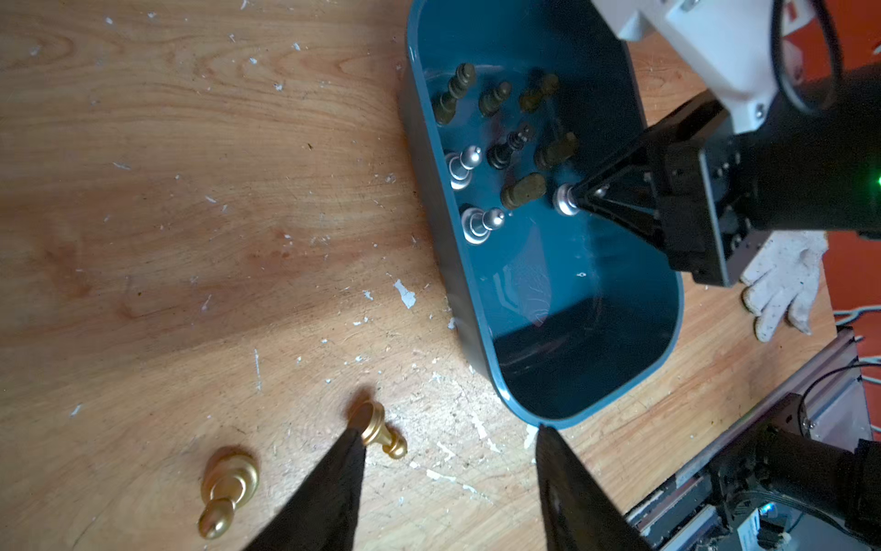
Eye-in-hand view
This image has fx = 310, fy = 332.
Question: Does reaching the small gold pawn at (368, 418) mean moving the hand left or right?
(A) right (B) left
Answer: B

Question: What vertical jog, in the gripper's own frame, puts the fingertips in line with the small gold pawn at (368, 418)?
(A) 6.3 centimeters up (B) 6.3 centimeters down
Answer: B

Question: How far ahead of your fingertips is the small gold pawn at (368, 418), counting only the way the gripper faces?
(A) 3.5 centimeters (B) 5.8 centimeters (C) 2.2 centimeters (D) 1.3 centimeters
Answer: B

